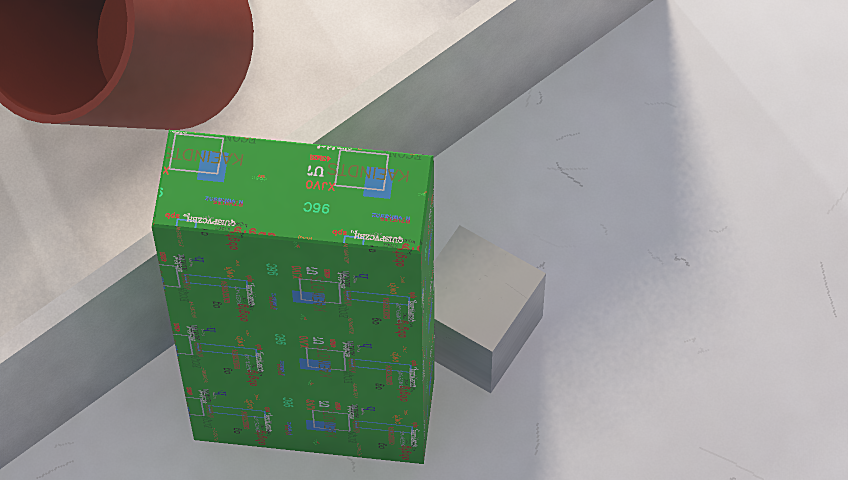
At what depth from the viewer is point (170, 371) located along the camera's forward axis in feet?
3.423

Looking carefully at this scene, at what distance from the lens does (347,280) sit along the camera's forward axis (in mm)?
896

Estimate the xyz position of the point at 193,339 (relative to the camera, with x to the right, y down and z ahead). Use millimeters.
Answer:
(-78, 34, 950)

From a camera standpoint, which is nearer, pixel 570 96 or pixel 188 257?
pixel 188 257

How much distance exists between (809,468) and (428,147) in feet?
0.617

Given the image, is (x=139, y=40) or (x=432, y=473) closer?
(x=139, y=40)

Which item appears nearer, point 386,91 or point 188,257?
point 188,257

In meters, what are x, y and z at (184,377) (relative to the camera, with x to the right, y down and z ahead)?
(-0.083, 0.048, 0.980)

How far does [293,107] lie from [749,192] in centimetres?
17.8

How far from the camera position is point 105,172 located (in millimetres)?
1078

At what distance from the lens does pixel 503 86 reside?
42.44 inches

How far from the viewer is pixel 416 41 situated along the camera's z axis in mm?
1104

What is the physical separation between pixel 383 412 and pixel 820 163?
211 mm

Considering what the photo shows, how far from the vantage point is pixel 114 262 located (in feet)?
3.215

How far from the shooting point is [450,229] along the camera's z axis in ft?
3.509

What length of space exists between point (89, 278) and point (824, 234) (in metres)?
0.283

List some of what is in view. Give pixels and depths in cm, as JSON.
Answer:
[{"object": "cube", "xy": [483, 307], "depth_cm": 101.4}]

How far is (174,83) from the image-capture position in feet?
3.248
